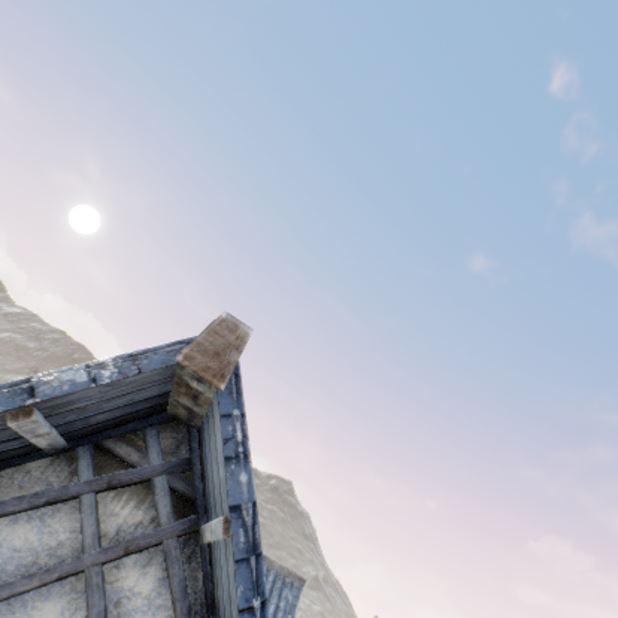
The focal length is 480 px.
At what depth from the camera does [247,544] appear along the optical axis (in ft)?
6.06

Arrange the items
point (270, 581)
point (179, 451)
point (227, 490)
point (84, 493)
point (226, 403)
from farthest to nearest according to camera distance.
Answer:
1. point (270, 581)
2. point (179, 451)
3. point (84, 493)
4. point (226, 403)
5. point (227, 490)

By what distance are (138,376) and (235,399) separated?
16.1 inches

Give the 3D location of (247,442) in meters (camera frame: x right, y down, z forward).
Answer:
(-0.26, 0.60, 2.05)

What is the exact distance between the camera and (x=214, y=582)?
7.61 ft

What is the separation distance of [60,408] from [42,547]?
0.87 meters

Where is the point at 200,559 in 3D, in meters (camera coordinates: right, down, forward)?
(-0.58, 1.36, 2.50)

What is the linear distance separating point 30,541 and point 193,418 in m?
0.94

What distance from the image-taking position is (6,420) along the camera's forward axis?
182 cm

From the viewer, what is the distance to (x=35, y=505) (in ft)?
7.79

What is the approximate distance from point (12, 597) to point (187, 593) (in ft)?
2.56

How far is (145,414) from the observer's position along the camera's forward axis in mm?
2631

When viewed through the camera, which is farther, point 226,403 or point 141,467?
point 141,467

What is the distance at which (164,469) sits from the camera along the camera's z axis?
2.62 metres

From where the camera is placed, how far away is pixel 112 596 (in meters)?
2.31

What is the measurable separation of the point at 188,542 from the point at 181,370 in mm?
1069

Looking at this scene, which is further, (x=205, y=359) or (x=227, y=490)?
(x=205, y=359)

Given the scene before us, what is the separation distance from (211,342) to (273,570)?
8.08 m

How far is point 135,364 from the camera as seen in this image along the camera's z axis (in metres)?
2.02

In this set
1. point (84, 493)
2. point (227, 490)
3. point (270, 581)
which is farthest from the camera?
point (270, 581)

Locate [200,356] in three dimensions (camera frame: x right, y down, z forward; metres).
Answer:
(-0.46, 0.22, 2.10)

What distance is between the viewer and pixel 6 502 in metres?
2.35

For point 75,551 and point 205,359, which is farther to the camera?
point 75,551
